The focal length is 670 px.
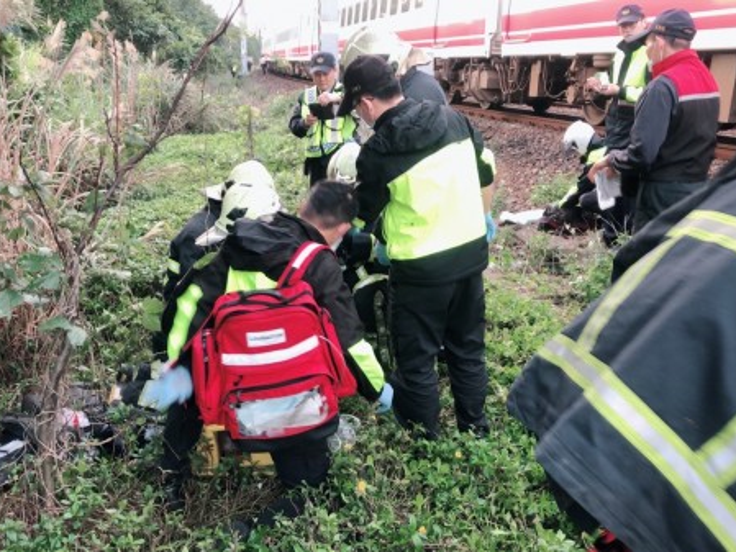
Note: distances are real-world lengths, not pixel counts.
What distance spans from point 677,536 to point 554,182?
6994mm

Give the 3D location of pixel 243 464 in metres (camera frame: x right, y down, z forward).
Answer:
(-0.51, 0.77, 2.74)

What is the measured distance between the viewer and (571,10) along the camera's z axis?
8.80 m

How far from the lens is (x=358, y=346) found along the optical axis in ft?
7.93

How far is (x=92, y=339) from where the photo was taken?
143 inches

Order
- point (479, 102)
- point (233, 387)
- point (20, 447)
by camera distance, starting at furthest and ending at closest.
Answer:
point (479, 102) > point (20, 447) > point (233, 387)

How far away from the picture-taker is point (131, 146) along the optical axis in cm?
221

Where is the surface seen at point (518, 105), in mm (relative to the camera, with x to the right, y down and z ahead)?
(3105, -3519, 14067)

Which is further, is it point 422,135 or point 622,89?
point 622,89

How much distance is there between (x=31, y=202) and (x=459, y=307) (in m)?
2.21

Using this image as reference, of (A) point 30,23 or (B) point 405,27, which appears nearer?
(A) point 30,23

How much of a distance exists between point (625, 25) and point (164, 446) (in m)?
4.81

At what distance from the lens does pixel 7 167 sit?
340 cm

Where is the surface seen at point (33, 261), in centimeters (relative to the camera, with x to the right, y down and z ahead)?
(-102, -4, 202)

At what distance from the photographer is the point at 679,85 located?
4034mm

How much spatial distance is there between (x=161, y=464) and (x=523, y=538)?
1389 mm

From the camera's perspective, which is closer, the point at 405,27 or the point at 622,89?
the point at 622,89

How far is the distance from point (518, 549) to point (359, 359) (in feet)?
2.78

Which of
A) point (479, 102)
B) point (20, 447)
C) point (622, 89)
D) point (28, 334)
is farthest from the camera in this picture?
point (479, 102)

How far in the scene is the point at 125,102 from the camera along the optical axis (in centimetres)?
298

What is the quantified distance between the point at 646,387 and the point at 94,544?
209cm

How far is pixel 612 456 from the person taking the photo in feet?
2.62

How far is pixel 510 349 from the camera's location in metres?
3.78
